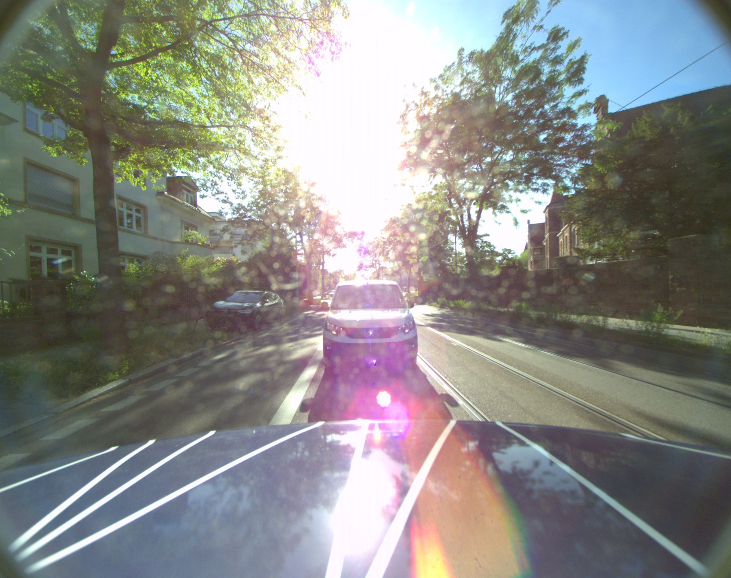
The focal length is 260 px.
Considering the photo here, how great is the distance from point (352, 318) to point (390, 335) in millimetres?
941

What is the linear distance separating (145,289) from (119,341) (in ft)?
19.5

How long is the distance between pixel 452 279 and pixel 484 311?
13381 millimetres

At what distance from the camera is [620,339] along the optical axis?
7077 millimetres

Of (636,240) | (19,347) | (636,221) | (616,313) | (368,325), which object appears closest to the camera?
(368,325)

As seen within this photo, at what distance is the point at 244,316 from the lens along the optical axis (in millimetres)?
9669

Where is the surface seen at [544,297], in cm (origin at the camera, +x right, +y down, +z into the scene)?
(979, 31, 1417)

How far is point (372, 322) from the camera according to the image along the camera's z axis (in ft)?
15.3

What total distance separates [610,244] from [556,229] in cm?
4519

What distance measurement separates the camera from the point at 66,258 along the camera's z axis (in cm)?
1198

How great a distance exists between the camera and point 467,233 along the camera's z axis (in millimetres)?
14656

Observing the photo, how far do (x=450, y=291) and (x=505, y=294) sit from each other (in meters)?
10.6

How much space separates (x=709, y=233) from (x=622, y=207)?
395 centimetres

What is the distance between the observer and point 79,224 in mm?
12449

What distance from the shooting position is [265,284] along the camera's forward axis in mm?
27230

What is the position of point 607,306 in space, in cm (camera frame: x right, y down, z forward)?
(992, 60, 1059)

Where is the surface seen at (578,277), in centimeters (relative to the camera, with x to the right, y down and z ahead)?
(984, -66, 1191)

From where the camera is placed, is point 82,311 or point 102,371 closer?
point 102,371

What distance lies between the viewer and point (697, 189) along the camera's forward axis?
31.6 ft

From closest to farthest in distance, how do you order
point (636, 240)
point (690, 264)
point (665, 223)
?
point (690, 264), point (665, 223), point (636, 240)

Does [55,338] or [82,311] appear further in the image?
[82,311]

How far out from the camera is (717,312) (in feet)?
24.2
